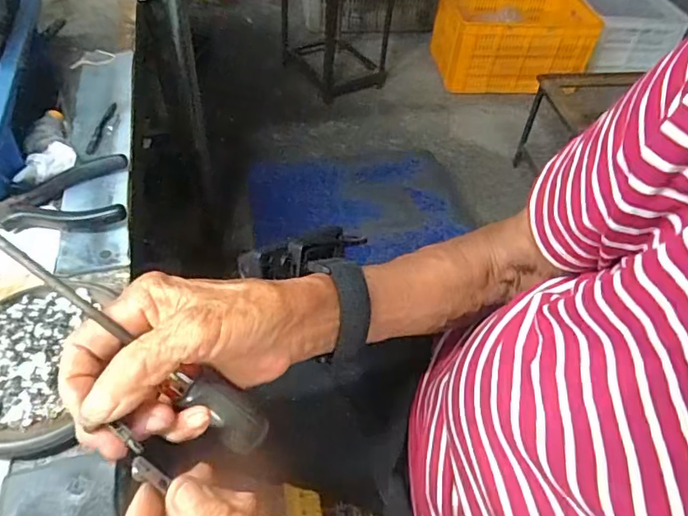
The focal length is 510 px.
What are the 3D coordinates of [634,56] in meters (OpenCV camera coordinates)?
(0.997, -0.693, 1.697)

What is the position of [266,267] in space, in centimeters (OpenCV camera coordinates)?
(-4.8, 0.5, 31.7)

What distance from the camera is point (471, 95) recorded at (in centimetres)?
170.8

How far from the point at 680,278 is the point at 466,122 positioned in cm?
152.0

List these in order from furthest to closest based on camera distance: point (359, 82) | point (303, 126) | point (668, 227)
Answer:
point (359, 82)
point (303, 126)
point (668, 227)

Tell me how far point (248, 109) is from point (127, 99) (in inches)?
45.50

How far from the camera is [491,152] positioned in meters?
1.533

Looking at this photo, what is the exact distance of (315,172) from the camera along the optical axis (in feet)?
4.193

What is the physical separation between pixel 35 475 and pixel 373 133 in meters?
1.453

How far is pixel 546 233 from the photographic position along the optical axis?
0.302 meters

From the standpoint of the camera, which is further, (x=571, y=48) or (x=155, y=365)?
(x=571, y=48)

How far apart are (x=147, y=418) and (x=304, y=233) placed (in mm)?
930

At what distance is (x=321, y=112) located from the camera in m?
1.636

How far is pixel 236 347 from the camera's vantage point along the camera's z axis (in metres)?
0.243

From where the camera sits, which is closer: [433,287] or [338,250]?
[433,287]

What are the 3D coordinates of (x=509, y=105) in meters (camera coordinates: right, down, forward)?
(0.568, -0.525, 1.714)

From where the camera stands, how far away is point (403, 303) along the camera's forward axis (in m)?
0.330

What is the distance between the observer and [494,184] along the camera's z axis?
141.2 cm

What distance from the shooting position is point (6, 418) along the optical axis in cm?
30.3

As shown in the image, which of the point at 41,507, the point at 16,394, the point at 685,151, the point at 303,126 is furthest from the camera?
the point at 303,126

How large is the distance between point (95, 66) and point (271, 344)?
471mm

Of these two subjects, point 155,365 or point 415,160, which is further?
point 415,160

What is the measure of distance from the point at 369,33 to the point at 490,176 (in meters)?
0.898
